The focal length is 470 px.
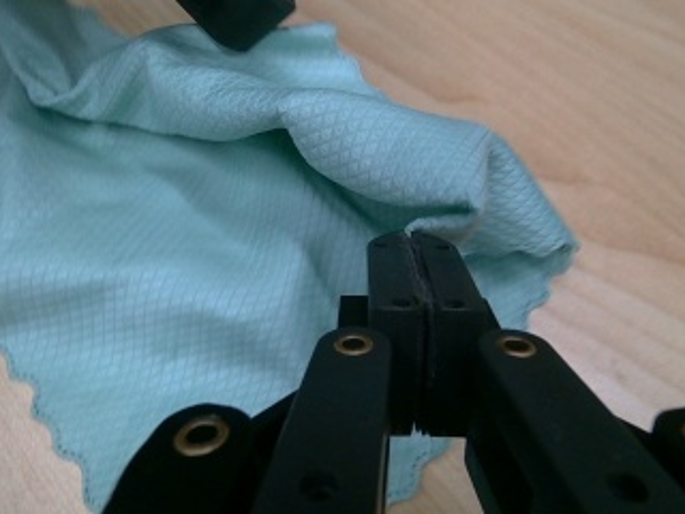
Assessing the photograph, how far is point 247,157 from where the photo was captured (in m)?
0.158

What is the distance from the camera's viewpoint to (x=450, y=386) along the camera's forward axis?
0.252 feet

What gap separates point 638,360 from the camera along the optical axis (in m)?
0.130

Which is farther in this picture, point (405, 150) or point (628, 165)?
point (628, 165)

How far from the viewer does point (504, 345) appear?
7.2 centimetres

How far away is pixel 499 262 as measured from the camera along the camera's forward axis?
0.446 ft

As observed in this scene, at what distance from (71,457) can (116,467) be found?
0.013 metres

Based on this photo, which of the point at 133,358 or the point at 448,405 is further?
the point at 133,358

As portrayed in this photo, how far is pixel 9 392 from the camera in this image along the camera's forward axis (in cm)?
13.3

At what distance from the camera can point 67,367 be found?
0.402ft

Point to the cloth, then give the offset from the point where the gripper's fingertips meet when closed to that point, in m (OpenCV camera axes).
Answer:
(183,215), offset (-0.063, -0.019, 0.030)

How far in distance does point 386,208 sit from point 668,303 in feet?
0.306

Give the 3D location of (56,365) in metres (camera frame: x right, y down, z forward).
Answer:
(-0.073, 0.028, 0.123)

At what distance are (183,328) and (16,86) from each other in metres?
0.125

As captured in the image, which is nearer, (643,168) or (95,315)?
(95,315)

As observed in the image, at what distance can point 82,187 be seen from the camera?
148 mm

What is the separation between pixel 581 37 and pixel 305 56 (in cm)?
11.8

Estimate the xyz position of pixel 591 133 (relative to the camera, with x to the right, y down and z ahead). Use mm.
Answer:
(93, -46, 168)
